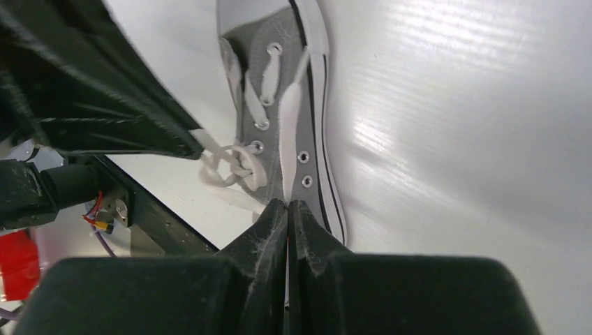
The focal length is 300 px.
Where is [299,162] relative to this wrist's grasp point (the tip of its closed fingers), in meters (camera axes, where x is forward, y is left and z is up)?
(0.053, -0.006, 0.020)

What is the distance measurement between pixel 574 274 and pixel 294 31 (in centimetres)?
22.1

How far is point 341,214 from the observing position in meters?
0.24

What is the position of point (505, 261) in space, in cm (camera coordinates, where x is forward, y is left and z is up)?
(18.9, -13.5, -6.0)

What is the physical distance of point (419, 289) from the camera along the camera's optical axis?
1.22 inches

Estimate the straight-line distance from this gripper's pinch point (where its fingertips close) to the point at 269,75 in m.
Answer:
0.09

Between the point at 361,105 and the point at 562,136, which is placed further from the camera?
the point at 361,105

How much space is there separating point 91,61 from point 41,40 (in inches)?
0.72

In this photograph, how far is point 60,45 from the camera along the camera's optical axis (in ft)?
0.41

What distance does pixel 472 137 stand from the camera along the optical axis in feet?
0.60

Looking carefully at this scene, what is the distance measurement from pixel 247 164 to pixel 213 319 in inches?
6.13

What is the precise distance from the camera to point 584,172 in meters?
0.16

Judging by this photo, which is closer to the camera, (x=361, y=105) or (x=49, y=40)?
(x=49, y=40)

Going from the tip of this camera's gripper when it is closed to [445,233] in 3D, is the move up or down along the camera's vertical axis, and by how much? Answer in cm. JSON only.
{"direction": "down", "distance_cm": 2.8}

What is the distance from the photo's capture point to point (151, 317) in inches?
1.15

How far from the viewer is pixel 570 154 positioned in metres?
0.16

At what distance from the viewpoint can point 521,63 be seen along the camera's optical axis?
0.16m

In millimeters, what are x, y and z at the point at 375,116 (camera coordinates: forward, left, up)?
(214, -58, 35)

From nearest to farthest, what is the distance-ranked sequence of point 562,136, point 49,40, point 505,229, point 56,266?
point 56,266 → point 49,40 → point 562,136 → point 505,229

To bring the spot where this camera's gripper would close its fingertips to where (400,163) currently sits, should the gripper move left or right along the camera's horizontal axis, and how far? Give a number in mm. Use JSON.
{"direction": "right", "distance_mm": 78}

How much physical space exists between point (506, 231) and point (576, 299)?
0.165ft

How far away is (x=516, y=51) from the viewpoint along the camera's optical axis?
16.2 centimetres

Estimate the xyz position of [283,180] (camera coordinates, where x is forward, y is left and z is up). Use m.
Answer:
(0.190, 0.006, -0.009)

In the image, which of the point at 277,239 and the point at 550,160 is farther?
the point at 550,160

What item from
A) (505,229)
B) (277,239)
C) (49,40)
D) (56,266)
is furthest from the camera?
(505,229)

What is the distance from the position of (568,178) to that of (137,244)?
1.649ft

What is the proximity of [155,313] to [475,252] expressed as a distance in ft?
0.72
